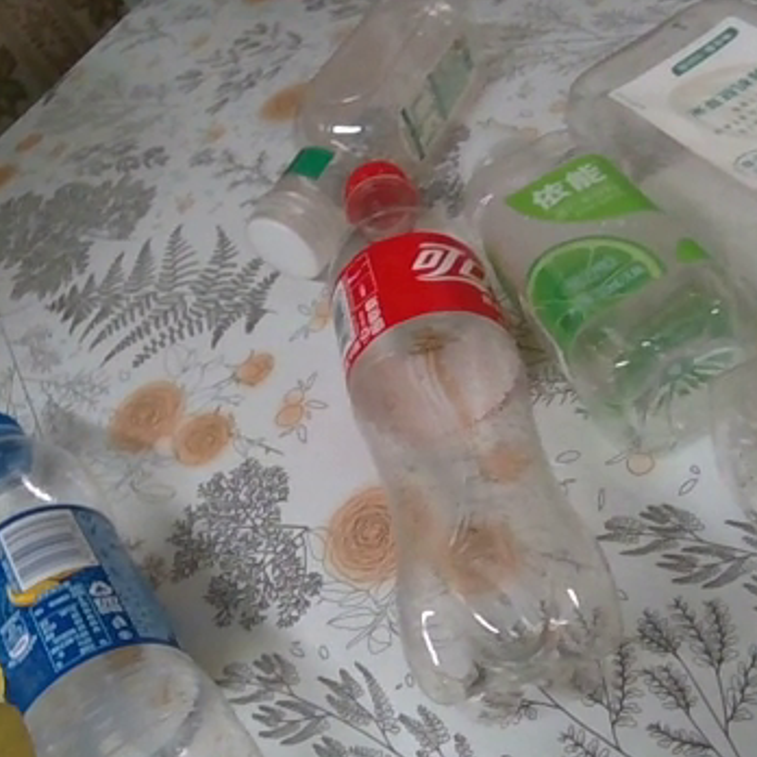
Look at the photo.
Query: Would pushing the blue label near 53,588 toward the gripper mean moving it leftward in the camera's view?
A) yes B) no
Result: B)
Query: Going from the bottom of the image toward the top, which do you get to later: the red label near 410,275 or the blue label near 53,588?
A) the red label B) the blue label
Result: A)
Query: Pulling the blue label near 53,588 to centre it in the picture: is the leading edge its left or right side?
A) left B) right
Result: B)
